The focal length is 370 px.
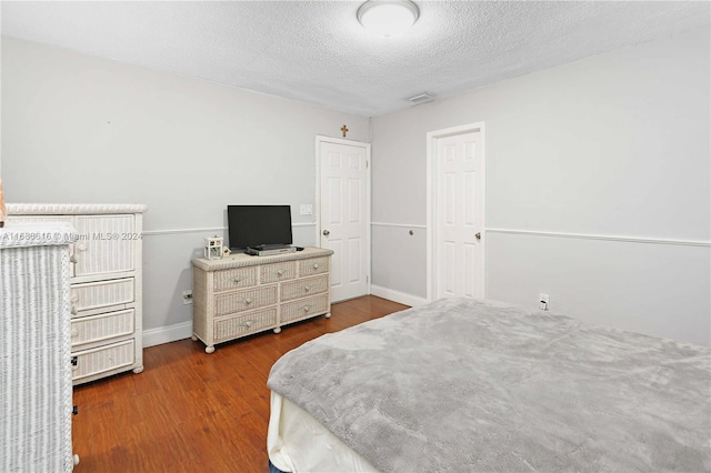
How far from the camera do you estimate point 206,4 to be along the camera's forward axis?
7.00ft

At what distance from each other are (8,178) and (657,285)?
15.3ft

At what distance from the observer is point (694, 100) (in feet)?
8.06

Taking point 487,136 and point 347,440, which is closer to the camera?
point 347,440

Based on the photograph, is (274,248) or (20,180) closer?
(20,180)

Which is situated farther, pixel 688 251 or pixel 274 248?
pixel 274 248

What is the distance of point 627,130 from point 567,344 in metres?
2.02

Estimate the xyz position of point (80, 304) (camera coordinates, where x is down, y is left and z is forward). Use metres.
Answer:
(0.45, 1.81, 2.42)

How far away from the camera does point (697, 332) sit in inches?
98.5

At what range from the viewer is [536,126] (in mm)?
3246

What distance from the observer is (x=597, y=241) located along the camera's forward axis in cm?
292

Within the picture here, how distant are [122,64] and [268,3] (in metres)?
1.61

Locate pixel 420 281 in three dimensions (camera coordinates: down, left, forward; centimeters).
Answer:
(53, -77, 434)

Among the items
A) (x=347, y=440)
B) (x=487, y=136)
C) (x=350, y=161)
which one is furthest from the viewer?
(x=350, y=161)

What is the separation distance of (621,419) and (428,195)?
3.27 meters

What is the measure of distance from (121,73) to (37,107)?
64cm

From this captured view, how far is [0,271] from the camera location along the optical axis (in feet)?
2.55

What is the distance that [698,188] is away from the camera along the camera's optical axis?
2459mm

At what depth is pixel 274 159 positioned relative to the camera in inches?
155

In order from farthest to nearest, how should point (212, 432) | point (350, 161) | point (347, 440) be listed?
point (350, 161)
point (212, 432)
point (347, 440)

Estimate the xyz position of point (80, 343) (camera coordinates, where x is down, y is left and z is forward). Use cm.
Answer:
(71, 182, 243)

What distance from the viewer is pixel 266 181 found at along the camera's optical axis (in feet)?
12.7

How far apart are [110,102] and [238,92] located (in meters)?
1.10
